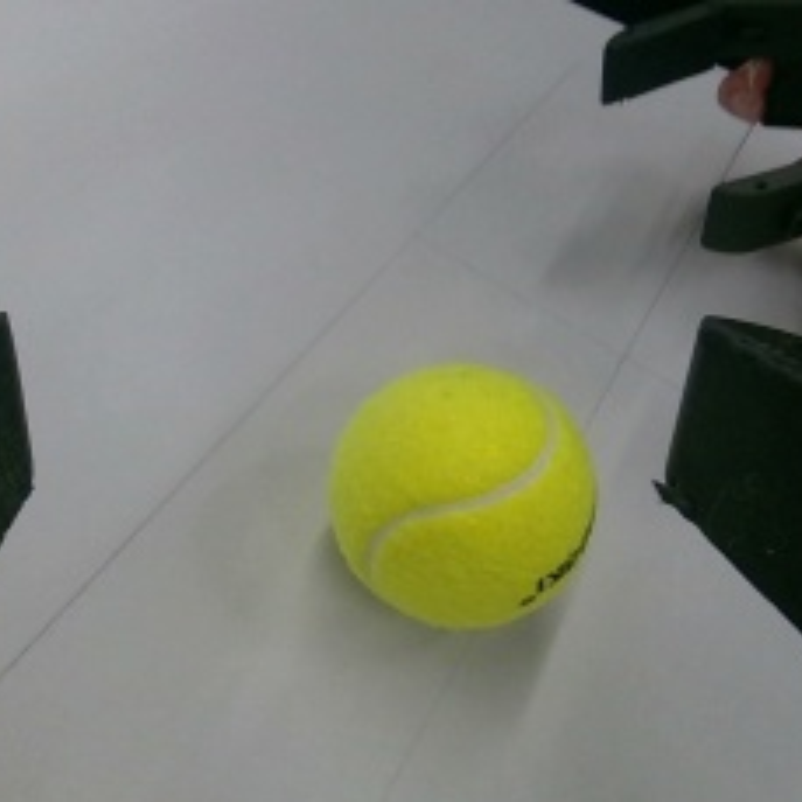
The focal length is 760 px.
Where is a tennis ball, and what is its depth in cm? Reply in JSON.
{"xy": [464, 474], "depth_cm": 16.7}
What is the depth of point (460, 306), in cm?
28.4
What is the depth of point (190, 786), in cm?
17.7
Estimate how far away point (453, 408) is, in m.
0.174
